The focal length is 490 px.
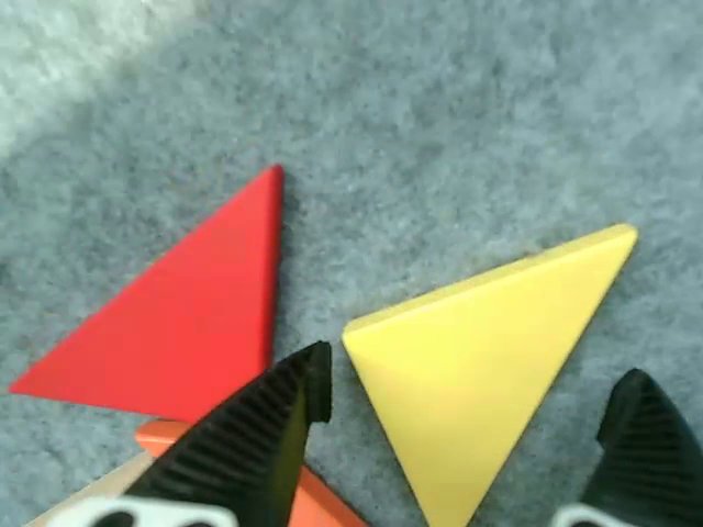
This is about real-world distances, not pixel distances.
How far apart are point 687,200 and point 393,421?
0.081 m

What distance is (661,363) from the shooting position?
0.117 metres

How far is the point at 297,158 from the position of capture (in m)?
0.116

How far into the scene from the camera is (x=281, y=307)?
0.127 m

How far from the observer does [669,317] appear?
114 millimetres

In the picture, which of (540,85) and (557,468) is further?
(557,468)

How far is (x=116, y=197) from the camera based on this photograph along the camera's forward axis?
125 mm

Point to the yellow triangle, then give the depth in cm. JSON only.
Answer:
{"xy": [494, 328], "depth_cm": 10.6}

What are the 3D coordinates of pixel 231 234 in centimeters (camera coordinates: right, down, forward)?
(-3.1, -0.7, 11.6)

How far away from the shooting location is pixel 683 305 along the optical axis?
0.370ft

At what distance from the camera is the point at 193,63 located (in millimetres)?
113

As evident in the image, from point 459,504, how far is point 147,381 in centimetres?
8.6

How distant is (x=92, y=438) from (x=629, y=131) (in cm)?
16.5

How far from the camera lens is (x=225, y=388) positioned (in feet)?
0.418

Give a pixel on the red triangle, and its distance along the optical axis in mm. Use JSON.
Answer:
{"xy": [181, 324], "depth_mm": 125}

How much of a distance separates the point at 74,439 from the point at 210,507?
0.102m

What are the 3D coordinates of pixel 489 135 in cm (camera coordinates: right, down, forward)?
(2.7, -2.8, 10.9)

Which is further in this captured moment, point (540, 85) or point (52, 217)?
point (52, 217)
